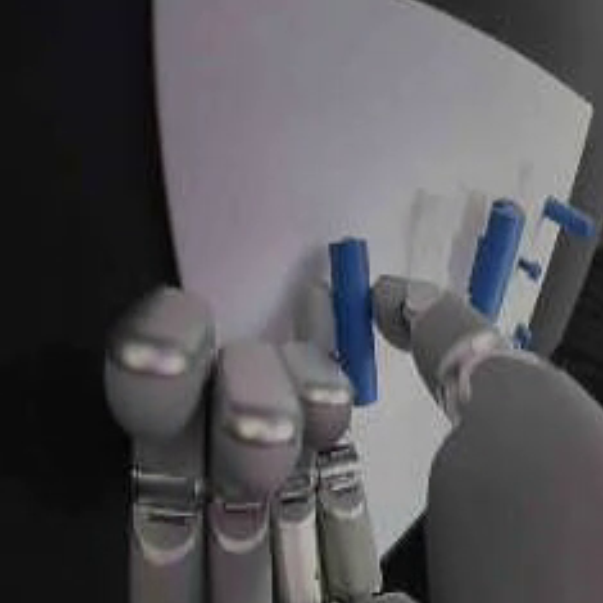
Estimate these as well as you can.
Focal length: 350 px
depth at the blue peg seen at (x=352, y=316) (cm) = 13.7
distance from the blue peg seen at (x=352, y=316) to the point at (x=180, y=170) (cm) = 7.7
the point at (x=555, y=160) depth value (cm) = 24.2
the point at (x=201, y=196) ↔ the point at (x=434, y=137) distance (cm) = 10.7
